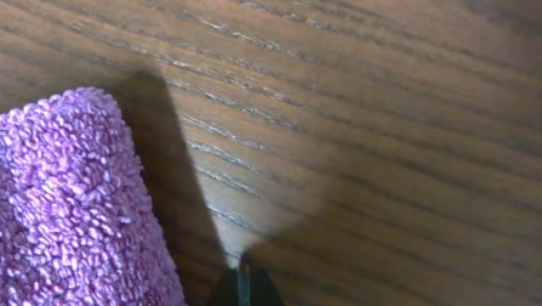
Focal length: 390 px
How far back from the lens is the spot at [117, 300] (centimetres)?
7.7

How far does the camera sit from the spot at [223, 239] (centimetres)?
9.9

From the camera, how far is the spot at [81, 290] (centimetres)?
7.5

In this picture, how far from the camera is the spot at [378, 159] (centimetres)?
9.5

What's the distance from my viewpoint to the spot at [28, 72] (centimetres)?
10.4

